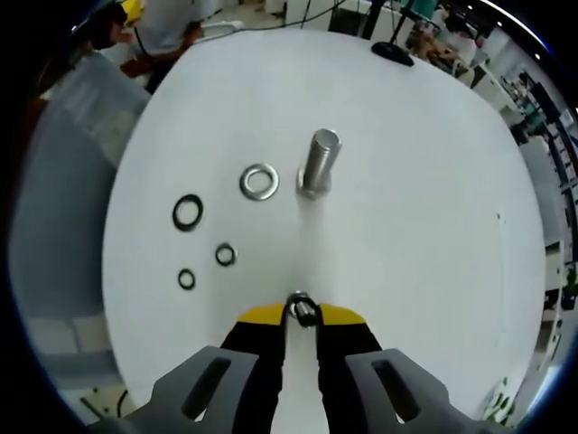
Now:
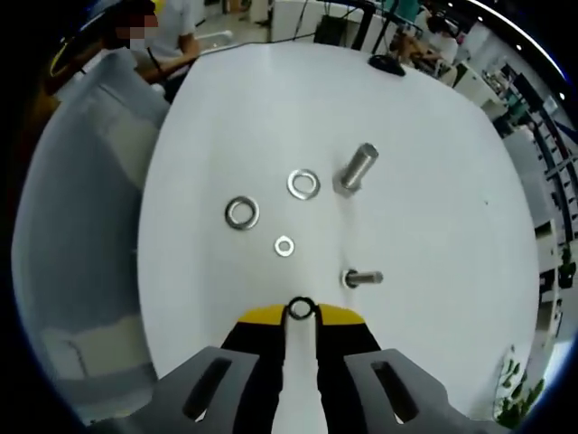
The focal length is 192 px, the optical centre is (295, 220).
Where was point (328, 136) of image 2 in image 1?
[302, 126]
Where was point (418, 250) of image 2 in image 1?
[401, 273]
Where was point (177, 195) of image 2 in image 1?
[138, 190]
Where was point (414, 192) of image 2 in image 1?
[407, 198]
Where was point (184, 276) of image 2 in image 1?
[136, 272]
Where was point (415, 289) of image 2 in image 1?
[390, 321]
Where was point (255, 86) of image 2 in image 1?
[234, 73]
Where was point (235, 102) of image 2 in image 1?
[209, 91]
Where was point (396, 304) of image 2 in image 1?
hidden
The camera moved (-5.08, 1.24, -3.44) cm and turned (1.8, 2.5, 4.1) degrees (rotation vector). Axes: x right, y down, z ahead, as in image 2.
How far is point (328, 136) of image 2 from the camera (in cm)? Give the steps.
In image 1: (302, 126)
Lens distortion: too large to triangulate
Depth by eye ≈ 22.9 cm
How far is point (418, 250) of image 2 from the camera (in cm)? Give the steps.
In image 1: (401, 273)
Lens distortion: too large to triangulate
Depth by eye ≈ 19.6 cm
